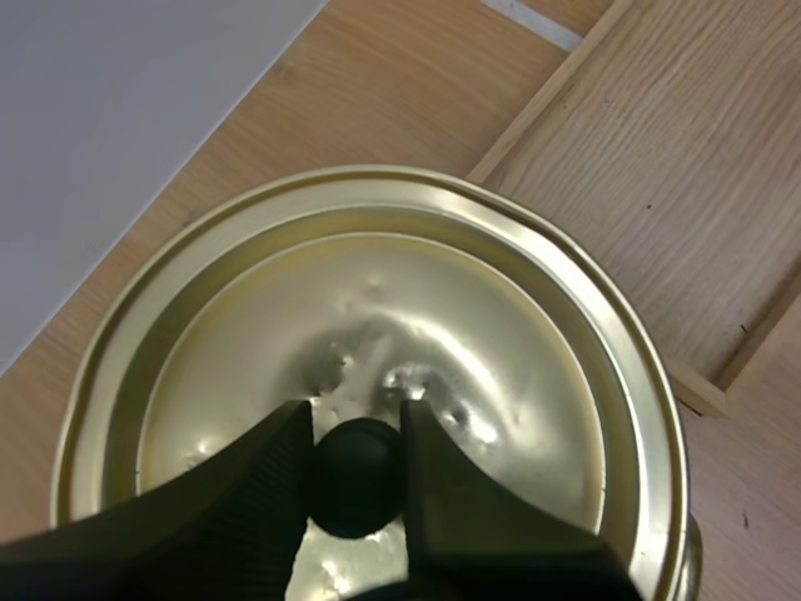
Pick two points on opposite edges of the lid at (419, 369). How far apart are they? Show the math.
True span ≈ 16.3 cm
Edges: (100, 329), (673, 401)
Apparent span = √((673 − 100)² + (401 − 329)²) = 578 px
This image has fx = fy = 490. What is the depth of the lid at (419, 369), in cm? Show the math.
Distance = focal length × true span / apparent span = 490 × 16.3 / 578 = 13.8 cm
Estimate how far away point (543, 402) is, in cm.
14.5
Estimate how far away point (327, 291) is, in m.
0.149
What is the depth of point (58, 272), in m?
0.289
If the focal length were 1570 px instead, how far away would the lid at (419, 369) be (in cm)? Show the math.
Distance = focal length × true span / apparent span = 1570 × 16.3 / 578 = 44.3 cm
